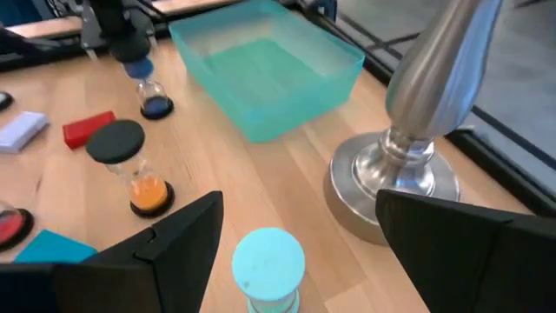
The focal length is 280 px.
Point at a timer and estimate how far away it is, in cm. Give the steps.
Location: (270, 266)
Edge pixels: (232, 269), (305, 269)
Size in the image = 305 - 232 = 73 px
Actual size ≈ 4.3 cm
Depth = focal length * actual size / size in the image = 280 * 4.3 / 73 = 16.5 cm
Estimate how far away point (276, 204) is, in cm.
30.6
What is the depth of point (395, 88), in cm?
21.0
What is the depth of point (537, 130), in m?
1.51
